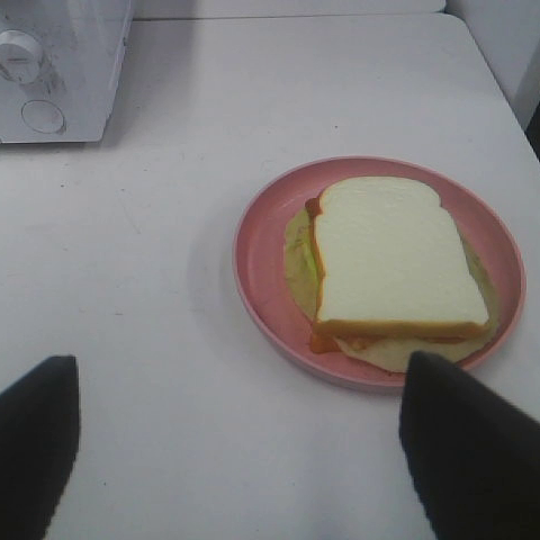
sideways move needed to align with the round pink plate seen at (261, 224)? Reply in plain English.
I'd say 0.9 inches to the right.
What side-to-side motion aligns the claw with the sandwich seen at (393, 260)? Reply in plain English.
That's 4.1 inches to the right.
In the direction the gripper is pointing, how far off is the sandwich seen at (393, 260)? Reply in plain English.
About 9.4 inches along the axis.
how far forward along the tool axis is the round pink plate seen at (261, 224) relative to the finger tips
Reply in plain English.
Approximately 12.4 inches.
